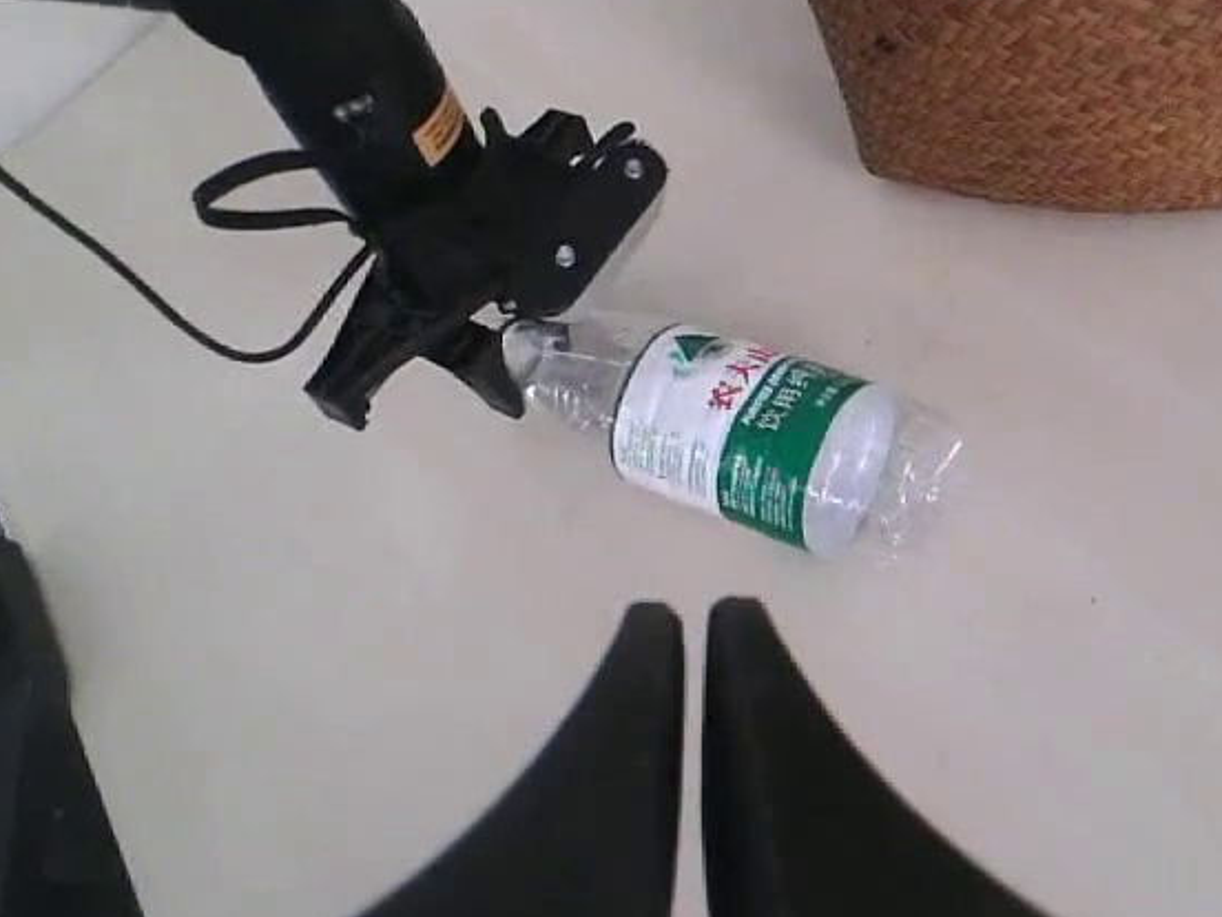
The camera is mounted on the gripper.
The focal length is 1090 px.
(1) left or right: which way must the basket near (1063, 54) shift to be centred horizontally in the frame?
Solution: left
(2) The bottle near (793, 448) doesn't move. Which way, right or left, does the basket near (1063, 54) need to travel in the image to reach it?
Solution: left
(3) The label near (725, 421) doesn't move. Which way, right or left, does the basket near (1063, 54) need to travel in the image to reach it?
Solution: left
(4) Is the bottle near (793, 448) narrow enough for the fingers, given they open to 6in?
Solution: yes
